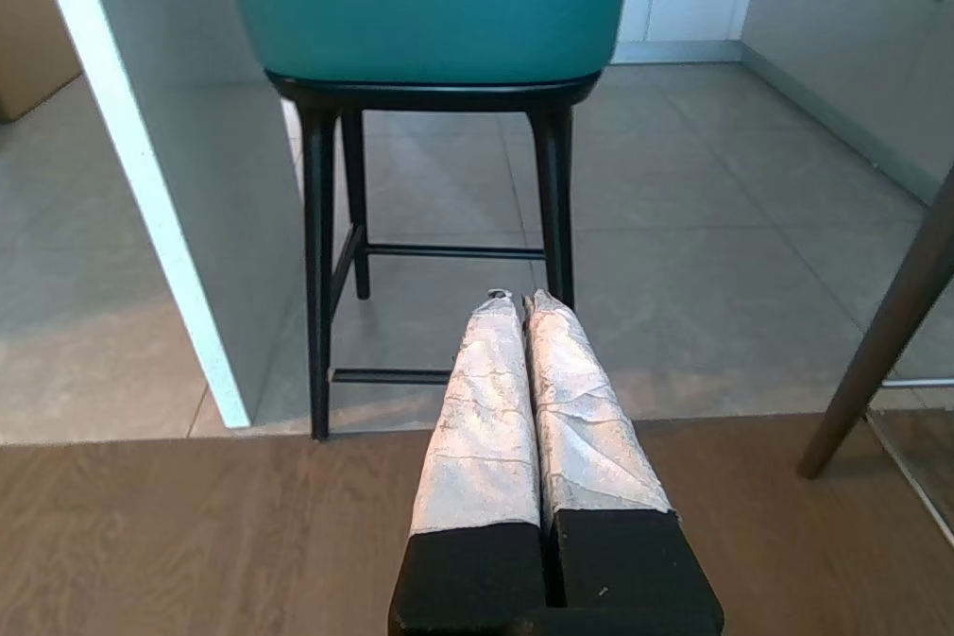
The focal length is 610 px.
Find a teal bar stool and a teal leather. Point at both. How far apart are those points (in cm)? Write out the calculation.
Teal bar stool: at (395, 55), depth ≈ 57.1 cm
Teal leather: at (357, 41), depth ≈ 56.5 cm
Difference across the image ≈ 3.6 cm
Depth difference = 57.1 - 56.5 = 0.6 cm
Total distance = sqrt(difference across the image^2 + depth difference^2) = sqrt(3.6^2 + 0.6^2) = 3.6 cm
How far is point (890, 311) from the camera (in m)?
0.702
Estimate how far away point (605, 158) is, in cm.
174.6
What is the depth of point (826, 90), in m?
1.810
